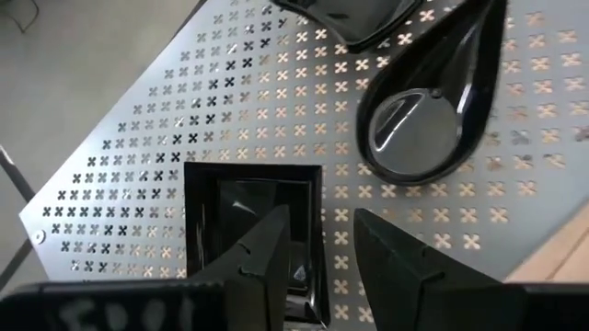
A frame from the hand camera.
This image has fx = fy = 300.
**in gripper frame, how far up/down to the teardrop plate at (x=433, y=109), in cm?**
3.1 cm up

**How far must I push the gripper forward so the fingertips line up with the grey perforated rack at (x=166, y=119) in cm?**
roughly 12.5 cm

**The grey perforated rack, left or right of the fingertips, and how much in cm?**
10.9 cm to the left

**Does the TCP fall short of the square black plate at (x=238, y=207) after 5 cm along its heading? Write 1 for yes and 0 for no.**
0

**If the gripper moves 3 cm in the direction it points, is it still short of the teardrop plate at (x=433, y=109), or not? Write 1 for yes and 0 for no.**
1

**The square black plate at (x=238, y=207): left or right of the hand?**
left

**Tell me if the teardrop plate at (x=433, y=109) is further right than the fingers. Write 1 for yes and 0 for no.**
1

